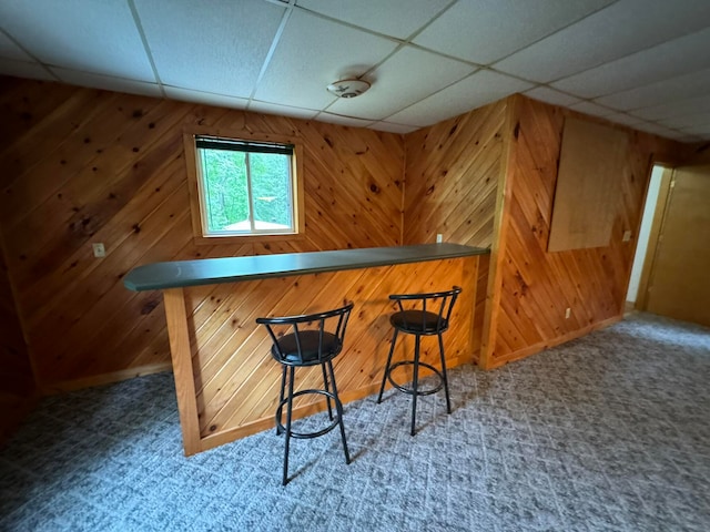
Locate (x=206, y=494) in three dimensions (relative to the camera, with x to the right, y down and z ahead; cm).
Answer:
(-79, 122, 150)

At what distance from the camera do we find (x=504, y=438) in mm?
1878

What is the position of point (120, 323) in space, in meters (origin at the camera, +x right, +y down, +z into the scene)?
(-2.07, 0.50, 2.49)

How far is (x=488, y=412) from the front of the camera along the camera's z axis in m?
2.12

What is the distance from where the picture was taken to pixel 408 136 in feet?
11.6

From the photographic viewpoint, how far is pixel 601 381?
2.51 meters

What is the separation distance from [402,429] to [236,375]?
118 centimetres

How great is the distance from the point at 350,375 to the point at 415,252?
1141 mm

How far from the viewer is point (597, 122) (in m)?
2.83

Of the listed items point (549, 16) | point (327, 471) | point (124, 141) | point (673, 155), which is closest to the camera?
point (549, 16)

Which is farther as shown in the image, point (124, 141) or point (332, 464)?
point (124, 141)

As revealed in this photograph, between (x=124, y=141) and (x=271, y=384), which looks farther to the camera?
(x=124, y=141)

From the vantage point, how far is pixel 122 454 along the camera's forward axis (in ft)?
5.72

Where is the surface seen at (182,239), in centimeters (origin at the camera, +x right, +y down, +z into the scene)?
(-161, -24, 263)

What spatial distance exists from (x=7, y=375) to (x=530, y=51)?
410cm

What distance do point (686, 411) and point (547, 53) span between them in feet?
9.15

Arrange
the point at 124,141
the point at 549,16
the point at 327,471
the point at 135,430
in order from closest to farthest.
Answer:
the point at 549,16, the point at 327,471, the point at 135,430, the point at 124,141

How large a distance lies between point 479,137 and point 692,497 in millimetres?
2711

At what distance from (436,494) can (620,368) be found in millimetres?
2470

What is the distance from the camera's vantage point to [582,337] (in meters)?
3.36

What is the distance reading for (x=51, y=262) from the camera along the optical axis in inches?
88.3

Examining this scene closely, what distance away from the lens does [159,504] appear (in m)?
1.45
